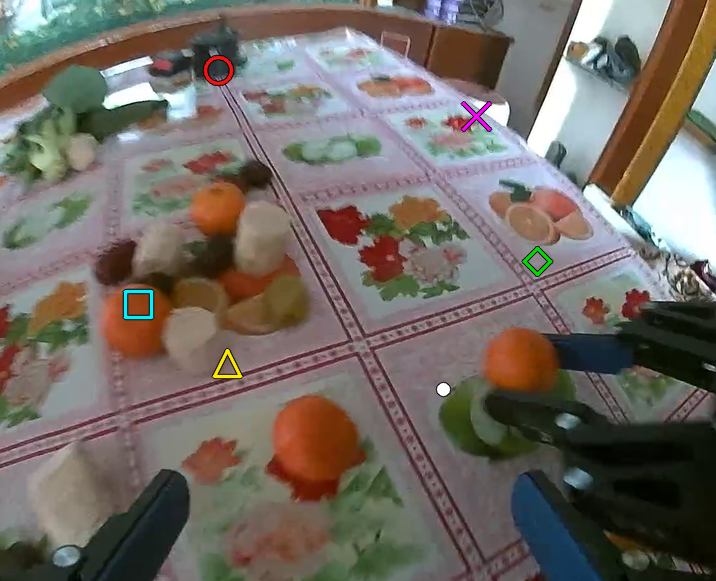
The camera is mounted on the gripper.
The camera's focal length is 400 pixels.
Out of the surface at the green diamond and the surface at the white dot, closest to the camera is the surface at the white dot.
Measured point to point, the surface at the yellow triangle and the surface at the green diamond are 21 centimetres apart.
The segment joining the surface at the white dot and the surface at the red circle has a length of 47 centimetres.
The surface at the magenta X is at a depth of 38 centimetres.
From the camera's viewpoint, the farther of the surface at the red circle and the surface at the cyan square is the surface at the red circle.
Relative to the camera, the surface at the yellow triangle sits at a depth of 18 centimetres.
